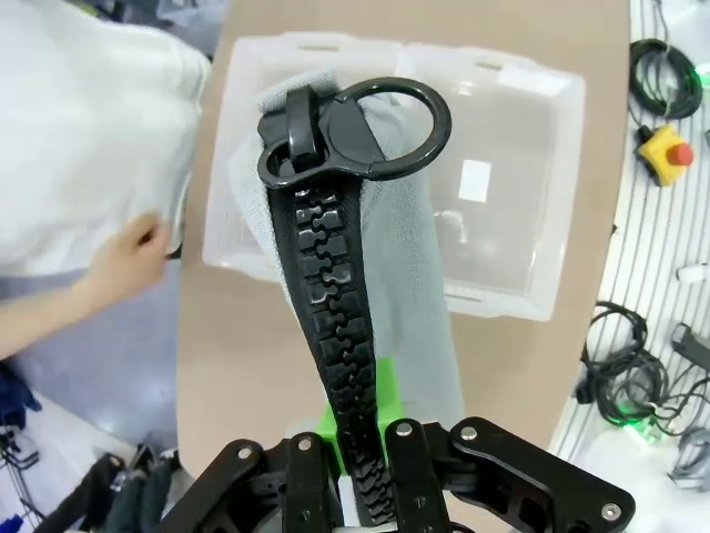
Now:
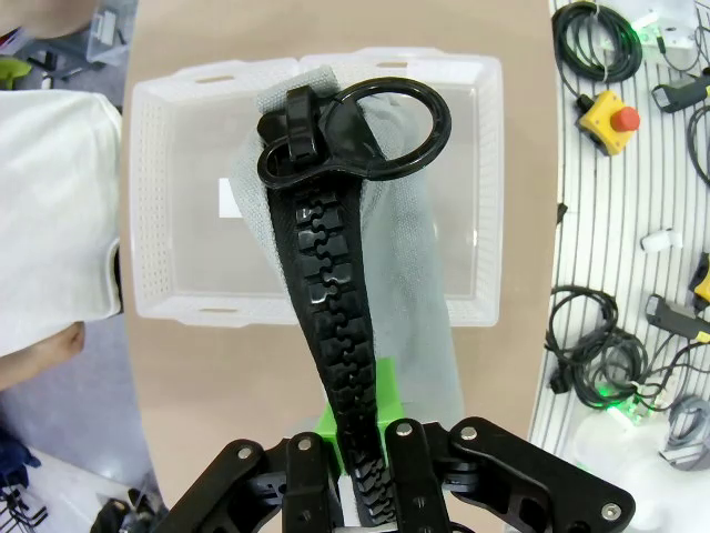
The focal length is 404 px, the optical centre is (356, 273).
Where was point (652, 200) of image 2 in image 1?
[693, 234]
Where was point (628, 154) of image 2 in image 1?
[677, 188]
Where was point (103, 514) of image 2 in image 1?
[97, 467]
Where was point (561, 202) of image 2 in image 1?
[613, 222]
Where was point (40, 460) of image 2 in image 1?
[41, 404]
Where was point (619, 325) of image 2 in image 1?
[646, 347]
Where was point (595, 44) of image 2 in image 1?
[661, 81]
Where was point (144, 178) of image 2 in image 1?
[232, 131]
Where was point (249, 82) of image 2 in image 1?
[349, 59]
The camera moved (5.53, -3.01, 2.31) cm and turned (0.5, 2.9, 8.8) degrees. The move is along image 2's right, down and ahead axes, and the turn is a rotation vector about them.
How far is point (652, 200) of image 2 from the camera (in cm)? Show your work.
Match in image 1: (693, 234)
Lens distortion: too large to triangulate
Estimated depth ≈ 55.2 cm
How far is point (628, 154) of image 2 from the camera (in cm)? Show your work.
Match in image 1: (677, 188)
Lens distortion: too large to triangulate
Estimated depth ≈ 54.4 cm
